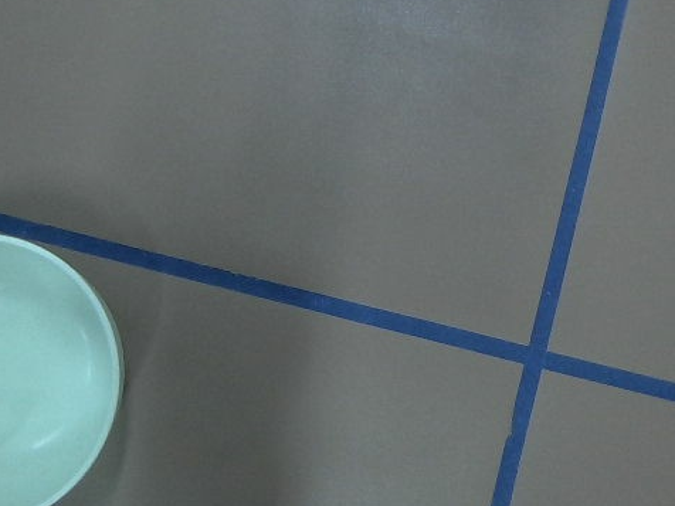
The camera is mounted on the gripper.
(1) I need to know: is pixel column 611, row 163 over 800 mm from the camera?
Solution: No.
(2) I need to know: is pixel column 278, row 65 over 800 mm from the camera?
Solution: No.
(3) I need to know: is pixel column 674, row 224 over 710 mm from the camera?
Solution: No.
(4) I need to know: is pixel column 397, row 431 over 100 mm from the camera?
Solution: Yes.
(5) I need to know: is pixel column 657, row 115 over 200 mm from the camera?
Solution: Yes.
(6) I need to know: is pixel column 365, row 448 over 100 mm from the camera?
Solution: Yes.
